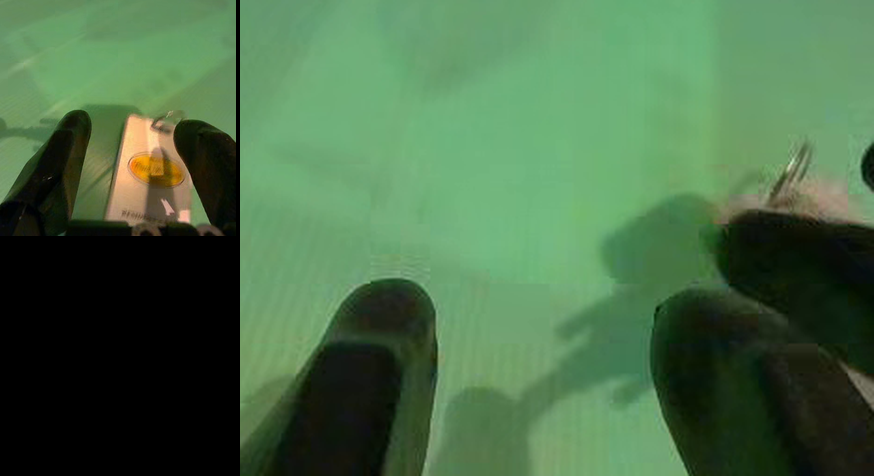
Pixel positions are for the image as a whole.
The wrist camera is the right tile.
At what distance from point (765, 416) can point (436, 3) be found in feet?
0.665

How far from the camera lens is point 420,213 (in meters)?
0.190

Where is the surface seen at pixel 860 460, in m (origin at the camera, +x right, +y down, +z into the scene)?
(0.025, 0.019, 0.065)

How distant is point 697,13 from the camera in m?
0.287

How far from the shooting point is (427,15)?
0.779 ft

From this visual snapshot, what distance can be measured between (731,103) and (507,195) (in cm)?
9.6

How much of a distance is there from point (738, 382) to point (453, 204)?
128mm

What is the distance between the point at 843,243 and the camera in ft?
0.459

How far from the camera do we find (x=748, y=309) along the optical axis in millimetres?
90

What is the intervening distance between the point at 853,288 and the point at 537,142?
107 mm

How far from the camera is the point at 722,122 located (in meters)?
0.252

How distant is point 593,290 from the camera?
0.192 metres

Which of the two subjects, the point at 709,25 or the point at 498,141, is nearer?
the point at 498,141

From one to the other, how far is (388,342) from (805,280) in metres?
0.090

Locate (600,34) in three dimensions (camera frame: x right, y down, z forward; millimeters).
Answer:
(15, -68, 259)

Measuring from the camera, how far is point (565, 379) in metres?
0.174

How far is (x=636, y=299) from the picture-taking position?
0.639 ft

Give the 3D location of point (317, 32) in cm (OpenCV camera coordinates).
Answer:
(-7.0, -6.0, 21.8)

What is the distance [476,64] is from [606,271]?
7.9 centimetres

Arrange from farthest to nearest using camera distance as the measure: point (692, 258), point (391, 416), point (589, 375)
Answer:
point (692, 258) > point (589, 375) > point (391, 416)

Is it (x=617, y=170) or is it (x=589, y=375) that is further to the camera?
(x=617, y=170)

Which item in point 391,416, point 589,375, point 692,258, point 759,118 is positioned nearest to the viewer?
point 391,416

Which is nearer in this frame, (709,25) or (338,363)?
(338,363)
